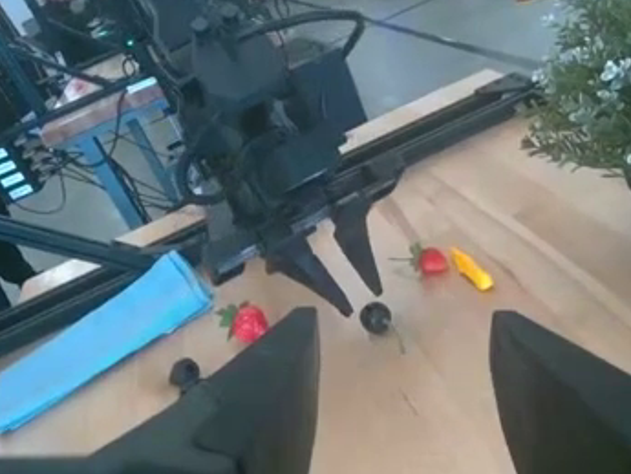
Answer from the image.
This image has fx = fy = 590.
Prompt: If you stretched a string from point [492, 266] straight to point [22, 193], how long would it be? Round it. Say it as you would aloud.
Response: One hundred seventy-nine centimetres.

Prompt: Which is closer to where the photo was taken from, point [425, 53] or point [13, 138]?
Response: Point [13, 138].

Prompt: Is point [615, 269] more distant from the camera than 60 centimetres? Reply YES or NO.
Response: NO.

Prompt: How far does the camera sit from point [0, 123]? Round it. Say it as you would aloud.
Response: One hundred ninety-five centimetres.

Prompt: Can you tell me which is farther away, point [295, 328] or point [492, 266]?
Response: Point [492, 266].

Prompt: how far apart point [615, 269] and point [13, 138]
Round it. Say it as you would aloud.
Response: One hundred eighty-nine centimetres.

